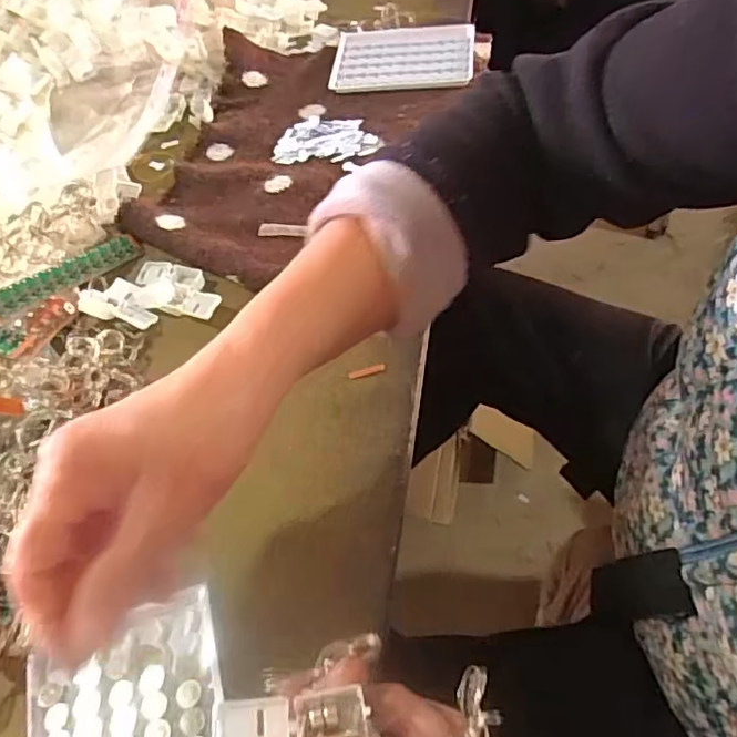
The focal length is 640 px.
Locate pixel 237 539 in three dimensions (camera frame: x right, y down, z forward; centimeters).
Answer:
(-7.0, 8.9, 34.0)

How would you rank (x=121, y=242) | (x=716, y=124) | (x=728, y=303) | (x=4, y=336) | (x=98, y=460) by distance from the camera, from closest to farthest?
1. (x=98, y=460)
2. (x=716, y=124)
3. (x=728, y=303)
4. (x=4, y=336)
5. (x=121, y=242)

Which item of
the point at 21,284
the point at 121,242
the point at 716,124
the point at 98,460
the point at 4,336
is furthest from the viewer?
the point at 121,242

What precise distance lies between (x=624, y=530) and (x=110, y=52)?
592 millimetres

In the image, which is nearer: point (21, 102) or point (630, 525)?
point (630, 525)

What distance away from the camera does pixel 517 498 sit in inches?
43.24

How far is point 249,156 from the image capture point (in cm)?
53.4

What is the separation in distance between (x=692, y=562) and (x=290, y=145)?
1.374 feet

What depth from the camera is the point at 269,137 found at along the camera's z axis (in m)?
0.55

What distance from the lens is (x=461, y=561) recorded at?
3.460 feet

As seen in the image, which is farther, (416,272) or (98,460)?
(416,272)

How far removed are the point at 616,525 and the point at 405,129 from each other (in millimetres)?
343

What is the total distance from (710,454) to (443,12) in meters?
0.57

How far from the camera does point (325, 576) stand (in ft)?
1.10

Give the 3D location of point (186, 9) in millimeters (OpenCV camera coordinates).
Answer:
(-182, -359, 599)

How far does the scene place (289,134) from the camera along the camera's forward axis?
0.54 m

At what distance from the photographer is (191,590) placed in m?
0.33

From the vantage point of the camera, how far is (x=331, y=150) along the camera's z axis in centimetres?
52.4

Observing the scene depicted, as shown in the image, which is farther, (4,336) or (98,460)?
(4,336)

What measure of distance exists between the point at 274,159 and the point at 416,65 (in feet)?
0.56

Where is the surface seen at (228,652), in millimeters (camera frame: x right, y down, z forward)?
(-68, 135, 314)

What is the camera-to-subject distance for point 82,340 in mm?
411

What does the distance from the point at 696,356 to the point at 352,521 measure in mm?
189
